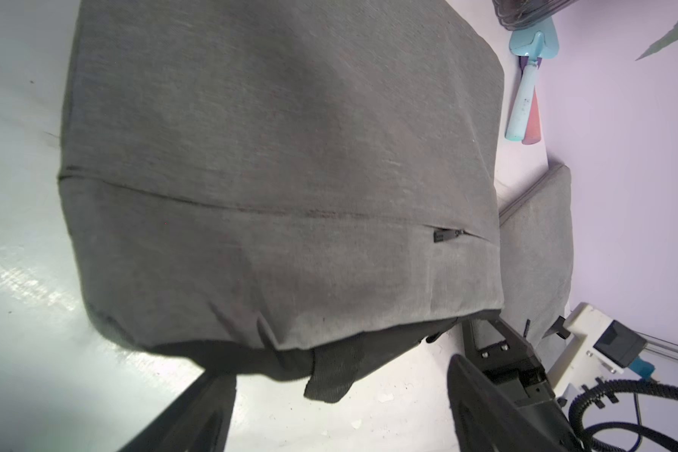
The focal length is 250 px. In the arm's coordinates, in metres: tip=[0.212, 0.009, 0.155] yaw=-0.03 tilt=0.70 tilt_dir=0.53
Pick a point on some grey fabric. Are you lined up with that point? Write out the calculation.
Grey fabric: at (264, 92)
Where the gripper would land if lowered vertically: (249, 274)
Gap right in the image ≈ -0.006 m, ignoring height (the point only appears right of the landing spot because of the viewpoint)
Gap up in the image ≈ 0.109 m
Image right, in the arm's axes = (cos(yaw), sin(yaw)) = (cos(-0.03), sin(-0.03)) = (1.000, -0.030)
Image up, in the arm's axes = (-sin(yaw), cos(yaw)) = (0.030, 1.000)
Move = gap right * image right + gap up * image up = -0.006 * (1.000, -0.030) + 0.109 * (0.030, 1.000) = (-0.003, 0.109) m
Goal = tip + move = (0.212, 0.009) + (-0.003, 0.109) = (0.209, 0.118) m
Distance to move = sqrt((-0.003)^2 + 0.109^2) = 0.109 m
Lined up (within 0.02 m)? 0.109 >= 0.02, so no
